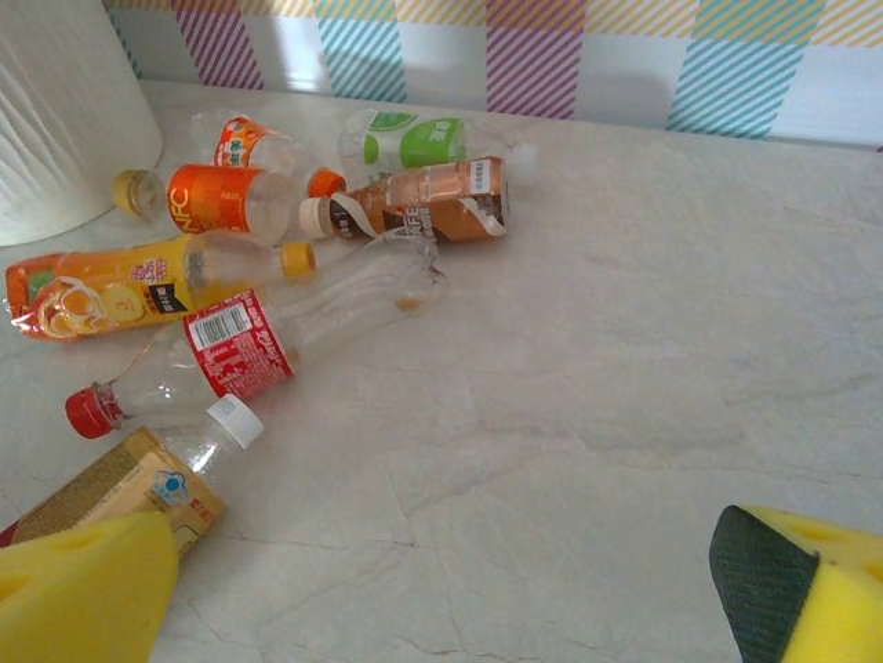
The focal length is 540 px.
Query: From the camera's perspective, is 'to the left of the yellow-orange bottle at (62, 296)' a wrong description of where the white cap at (231, 413) is?
Result: Yes
Query: If this photo were rotated a quarter turn clockwise, would the yellow-orange bottle at (62, 296) end up below or above the white cap at (231, 413)?
Result: Above
